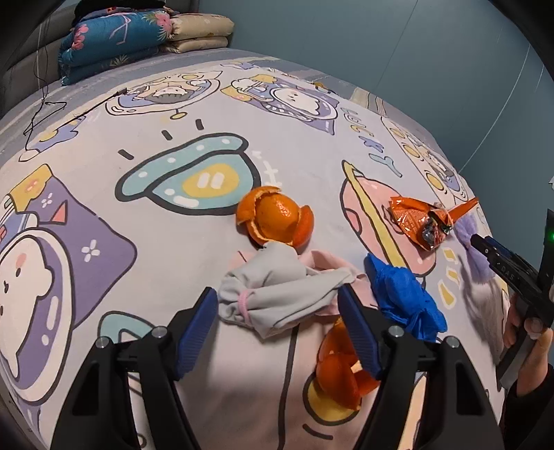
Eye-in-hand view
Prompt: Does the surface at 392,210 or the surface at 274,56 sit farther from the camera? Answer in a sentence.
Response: It would be the surface at 274,56.

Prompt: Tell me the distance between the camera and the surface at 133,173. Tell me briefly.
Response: About 180 millimetres.

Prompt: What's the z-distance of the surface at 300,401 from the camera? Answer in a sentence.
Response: The camera is 104 millimetres from the surface at 300,401.

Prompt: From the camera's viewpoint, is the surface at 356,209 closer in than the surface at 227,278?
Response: No

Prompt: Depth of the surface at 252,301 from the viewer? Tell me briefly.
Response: Somewhere near 111 millimetres.

